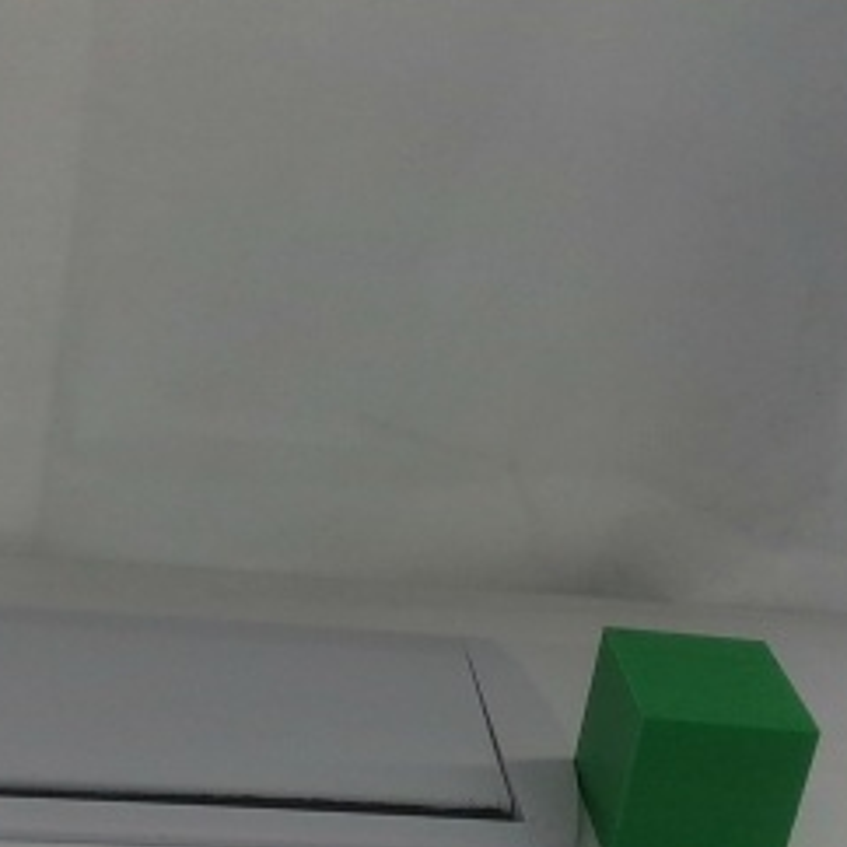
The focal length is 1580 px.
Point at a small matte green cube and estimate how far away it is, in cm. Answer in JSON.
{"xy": [694, 757], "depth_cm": 42.6}
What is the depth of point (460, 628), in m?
0.559
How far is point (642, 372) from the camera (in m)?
0.566
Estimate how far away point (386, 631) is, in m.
0.540
